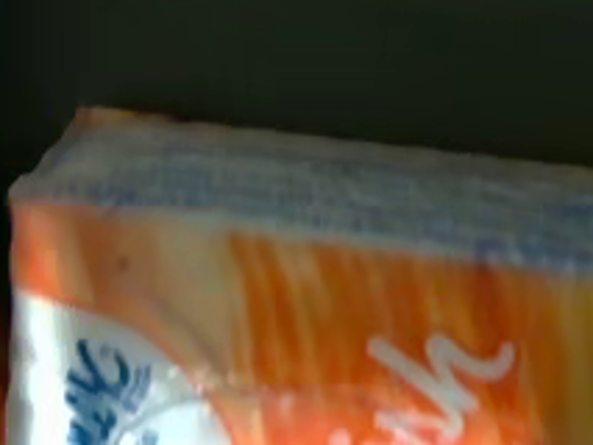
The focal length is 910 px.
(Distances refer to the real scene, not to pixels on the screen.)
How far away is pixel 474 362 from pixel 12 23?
2.41 inches

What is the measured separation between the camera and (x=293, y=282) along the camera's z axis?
3.30 inches

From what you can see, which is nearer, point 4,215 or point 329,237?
point 329,237

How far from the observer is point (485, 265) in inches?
3.25

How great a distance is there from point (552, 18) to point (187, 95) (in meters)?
0.041

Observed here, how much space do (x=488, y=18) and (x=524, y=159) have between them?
1.7 cm

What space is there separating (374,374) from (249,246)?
0.017m

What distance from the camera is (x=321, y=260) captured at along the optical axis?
83 millimetres

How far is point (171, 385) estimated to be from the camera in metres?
0.087

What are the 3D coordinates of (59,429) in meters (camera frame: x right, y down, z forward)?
(-0.023, 0.020, 0.090)

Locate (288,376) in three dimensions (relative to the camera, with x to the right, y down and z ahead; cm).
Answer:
(-0.1, 1.4, 8.6)

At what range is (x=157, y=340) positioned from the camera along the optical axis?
8.6 cm

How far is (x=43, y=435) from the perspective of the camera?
91mm

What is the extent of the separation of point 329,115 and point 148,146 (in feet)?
0.069

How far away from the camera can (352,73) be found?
100 millimetres

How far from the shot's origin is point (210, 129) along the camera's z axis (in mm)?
101

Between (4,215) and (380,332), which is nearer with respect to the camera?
(380,332)

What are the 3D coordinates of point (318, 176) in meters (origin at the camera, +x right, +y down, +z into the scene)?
(0.002, -0.005, 0.092)

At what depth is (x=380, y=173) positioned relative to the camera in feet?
0.311

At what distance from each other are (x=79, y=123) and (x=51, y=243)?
0.76 inches
